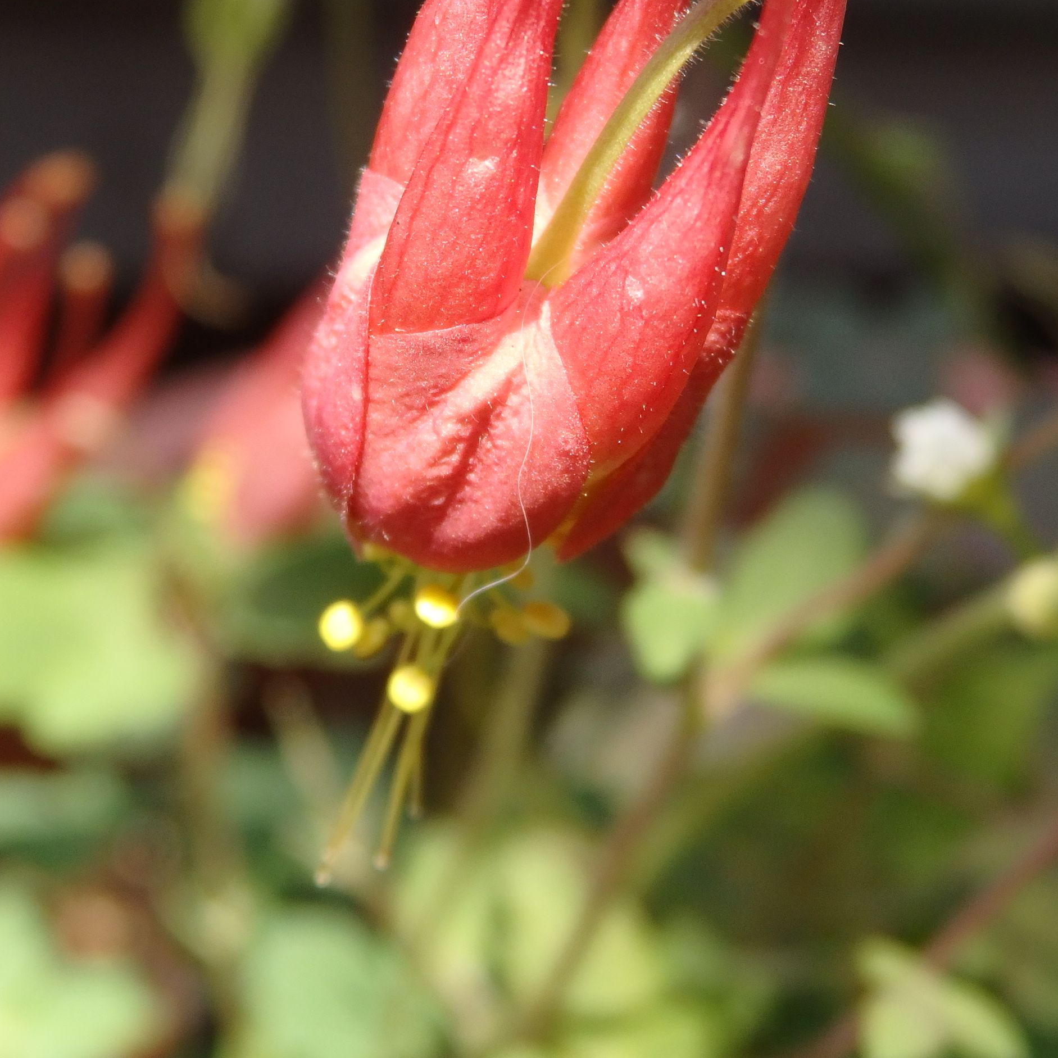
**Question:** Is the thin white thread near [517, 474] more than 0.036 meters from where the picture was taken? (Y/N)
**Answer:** Y

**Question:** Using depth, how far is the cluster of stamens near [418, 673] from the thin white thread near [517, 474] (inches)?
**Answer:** Approximately 0.6 inches.

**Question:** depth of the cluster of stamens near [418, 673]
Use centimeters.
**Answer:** Somewhere near 9.2 centimeters.

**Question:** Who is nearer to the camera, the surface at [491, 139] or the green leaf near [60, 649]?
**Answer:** The surface at [491, 139] is closer to the camera.

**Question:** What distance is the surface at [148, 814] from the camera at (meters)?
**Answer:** That's 0.159 meters.

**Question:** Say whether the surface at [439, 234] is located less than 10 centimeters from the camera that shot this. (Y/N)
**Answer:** Y

